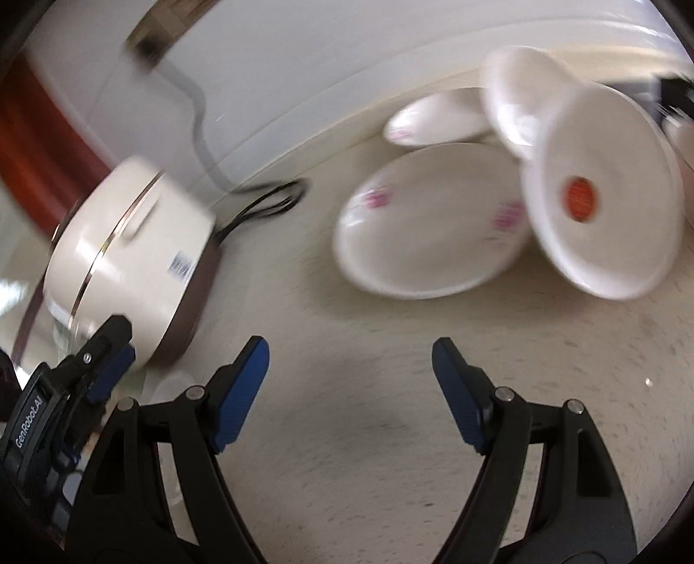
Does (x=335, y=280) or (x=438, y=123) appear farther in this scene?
(x=438, y=123)

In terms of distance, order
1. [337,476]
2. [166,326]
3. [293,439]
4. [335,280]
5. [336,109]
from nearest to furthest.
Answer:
[337,476]
[293,439]
[335,280]
[166,326]
[336,109]

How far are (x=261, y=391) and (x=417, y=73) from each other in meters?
0.40

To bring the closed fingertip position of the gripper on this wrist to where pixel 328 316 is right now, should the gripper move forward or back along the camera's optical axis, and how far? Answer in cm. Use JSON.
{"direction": "forward", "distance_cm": 6.5}

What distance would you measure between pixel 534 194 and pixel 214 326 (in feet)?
1.02

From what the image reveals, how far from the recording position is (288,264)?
261 millimetres

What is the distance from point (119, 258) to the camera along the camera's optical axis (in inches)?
8.19

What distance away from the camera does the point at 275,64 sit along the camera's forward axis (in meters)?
0.26

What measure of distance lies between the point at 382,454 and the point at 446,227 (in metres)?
0.15

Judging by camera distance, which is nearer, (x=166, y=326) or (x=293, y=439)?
(x=293, y=439)

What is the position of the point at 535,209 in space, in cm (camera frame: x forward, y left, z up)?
(9.1, -7.8, 2.8)

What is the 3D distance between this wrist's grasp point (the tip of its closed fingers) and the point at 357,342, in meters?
0.04

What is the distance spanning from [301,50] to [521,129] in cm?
27.8

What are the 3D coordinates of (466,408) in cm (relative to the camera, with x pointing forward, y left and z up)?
(7.2, -3.8, -4.3)

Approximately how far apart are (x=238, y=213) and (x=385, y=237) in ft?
1.00

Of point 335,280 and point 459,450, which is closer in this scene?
point 459,450

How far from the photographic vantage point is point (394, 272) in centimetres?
18.5

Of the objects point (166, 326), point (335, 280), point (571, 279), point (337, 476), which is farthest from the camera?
point (166, 326)

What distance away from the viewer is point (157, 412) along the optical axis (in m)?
0.06

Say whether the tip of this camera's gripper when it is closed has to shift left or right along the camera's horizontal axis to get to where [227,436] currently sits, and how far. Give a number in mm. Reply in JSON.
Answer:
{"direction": "left", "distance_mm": 39}

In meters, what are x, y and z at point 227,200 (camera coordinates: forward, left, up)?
(0.426, 0.215, 0.130)

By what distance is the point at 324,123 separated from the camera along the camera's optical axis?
332mm

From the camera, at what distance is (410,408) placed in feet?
0.42

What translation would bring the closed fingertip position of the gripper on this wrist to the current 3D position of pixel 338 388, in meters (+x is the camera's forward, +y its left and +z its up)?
(0.027, 0.008, -0.034)

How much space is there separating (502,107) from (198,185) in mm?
468

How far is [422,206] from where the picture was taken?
208 mm

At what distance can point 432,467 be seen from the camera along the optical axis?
4.01 inches
